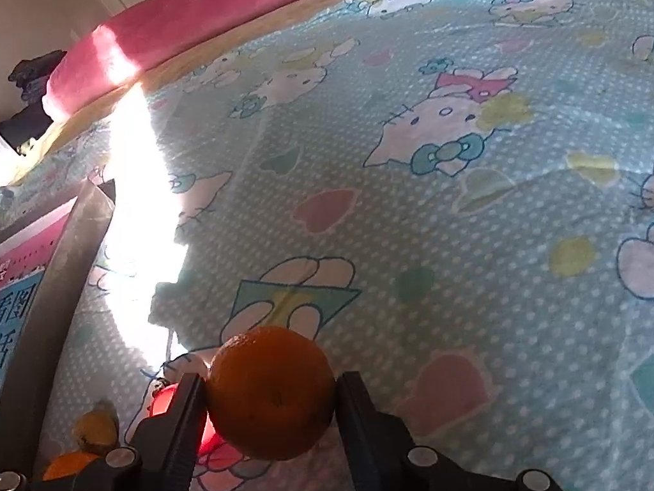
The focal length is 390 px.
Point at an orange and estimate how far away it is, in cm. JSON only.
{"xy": [271, 394], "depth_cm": 10.2}
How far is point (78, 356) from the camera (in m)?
0.23
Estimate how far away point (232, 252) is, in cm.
22.0
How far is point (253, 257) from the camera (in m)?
0.21
